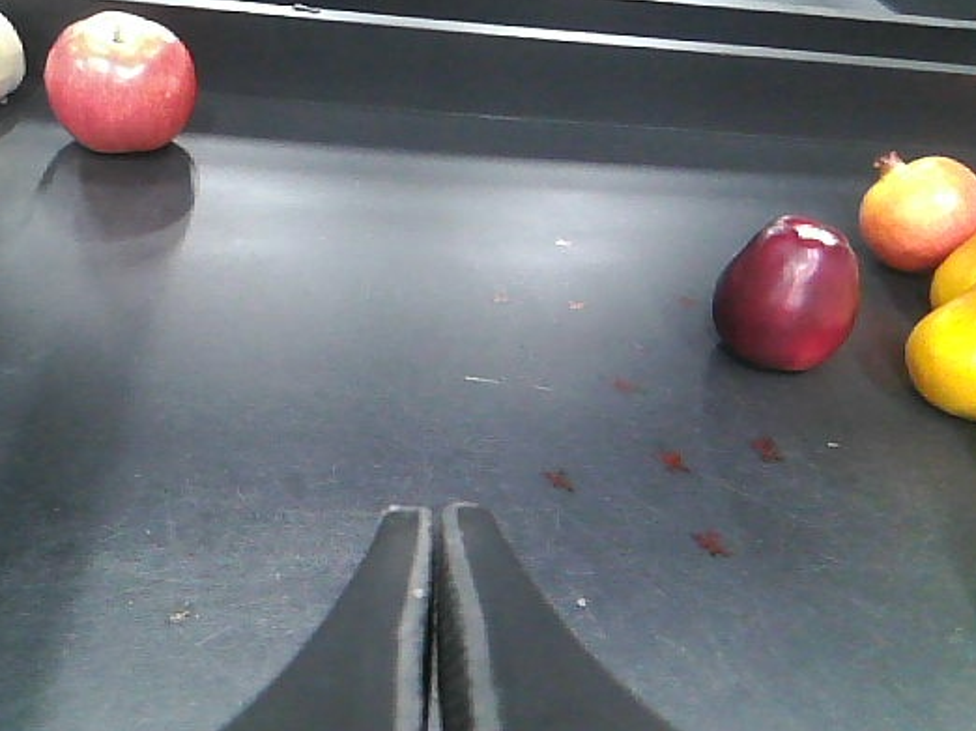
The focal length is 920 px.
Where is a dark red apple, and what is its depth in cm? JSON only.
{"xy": [789, 290], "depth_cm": 50.7}
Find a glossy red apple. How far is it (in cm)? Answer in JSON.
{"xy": [120, 75], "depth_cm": 63.1}
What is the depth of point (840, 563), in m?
0.435
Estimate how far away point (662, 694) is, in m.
0.369
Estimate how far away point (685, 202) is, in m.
0.722
